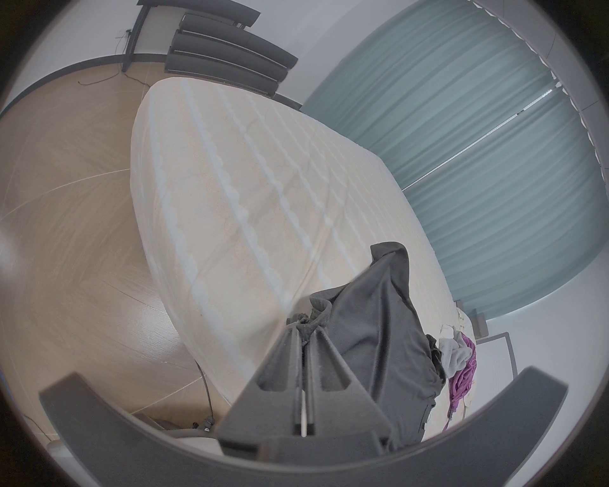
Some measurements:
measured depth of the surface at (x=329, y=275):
23.7 cm
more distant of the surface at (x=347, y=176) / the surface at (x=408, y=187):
the surface at (x=408, y=187)
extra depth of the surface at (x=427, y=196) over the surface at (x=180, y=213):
113.6 cm
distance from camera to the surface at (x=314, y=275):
22.0 cm
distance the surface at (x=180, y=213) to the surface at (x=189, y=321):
11.7 cm
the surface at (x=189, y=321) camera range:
14.5 cm
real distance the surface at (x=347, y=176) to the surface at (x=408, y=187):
132.1 cm
